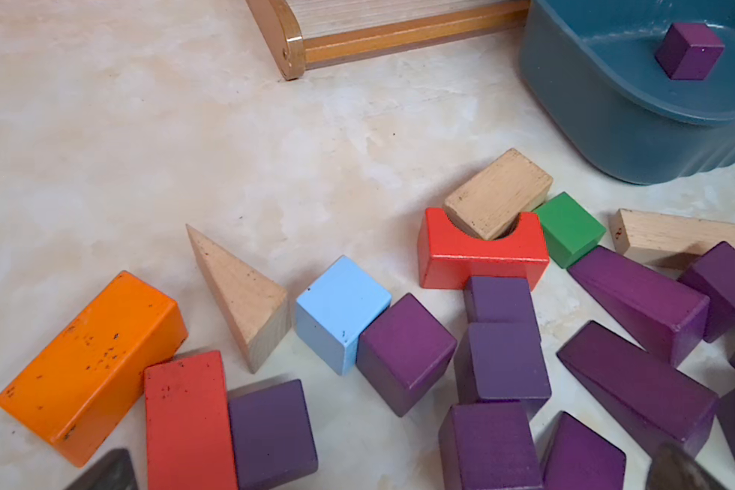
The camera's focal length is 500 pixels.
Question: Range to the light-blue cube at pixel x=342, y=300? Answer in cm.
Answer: About 21.1 cm.

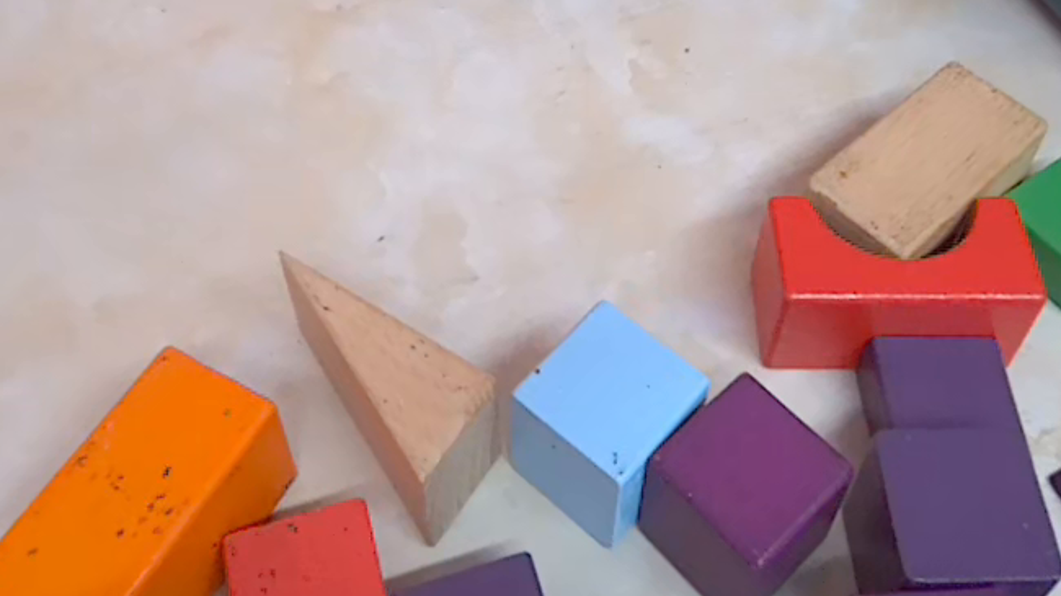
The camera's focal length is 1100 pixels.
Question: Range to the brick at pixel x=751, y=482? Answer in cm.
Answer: About 21.1 cm.

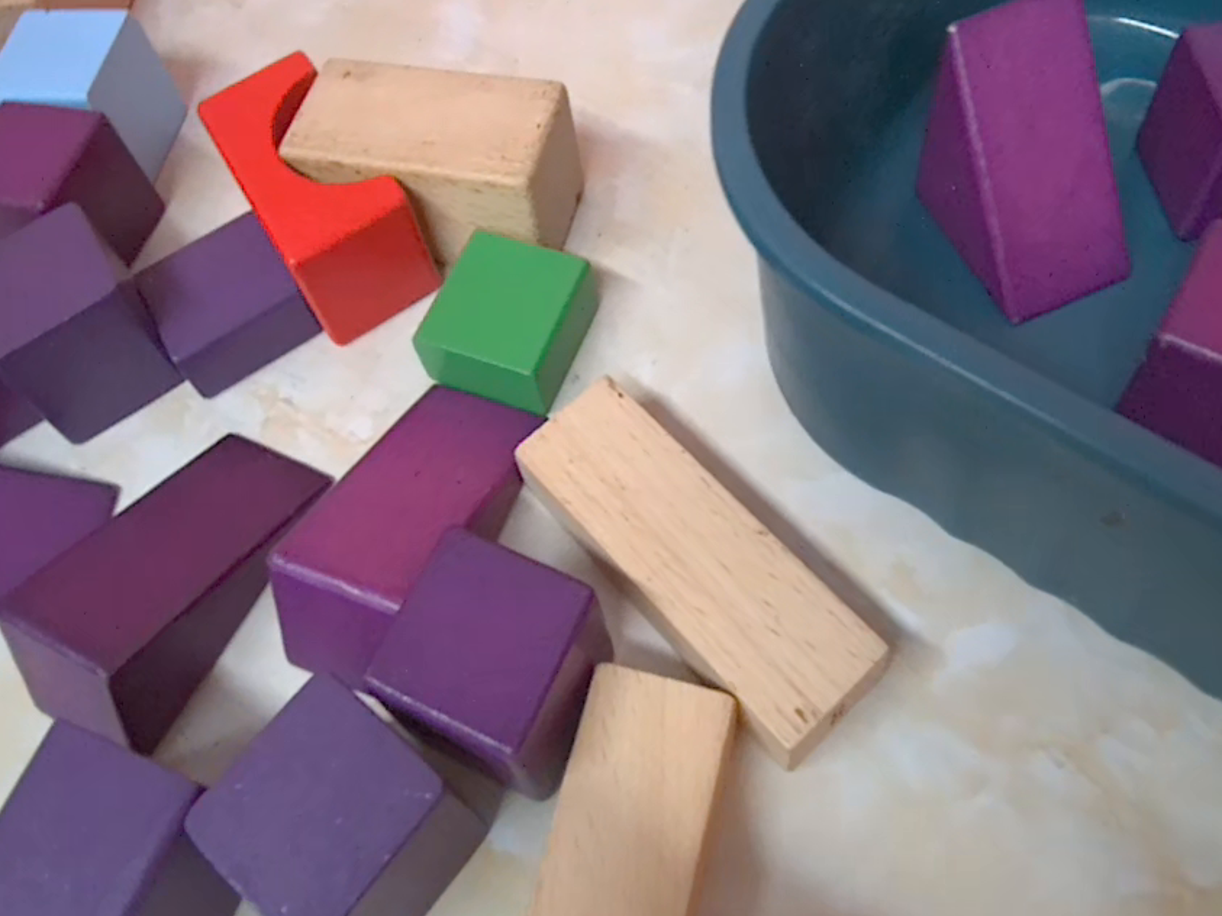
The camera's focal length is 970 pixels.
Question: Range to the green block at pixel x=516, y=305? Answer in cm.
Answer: About 20.6 cm.

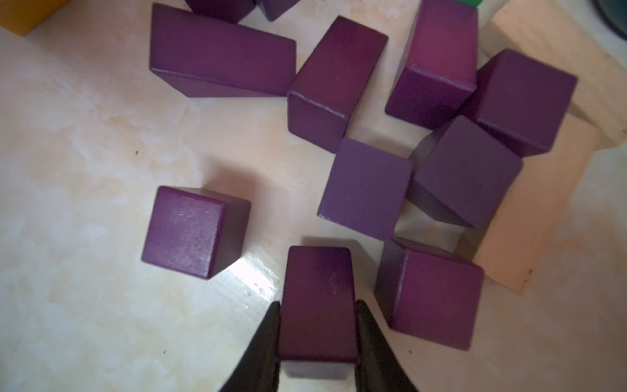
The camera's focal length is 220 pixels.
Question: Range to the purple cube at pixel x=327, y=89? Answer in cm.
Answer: About 9.6 cm.

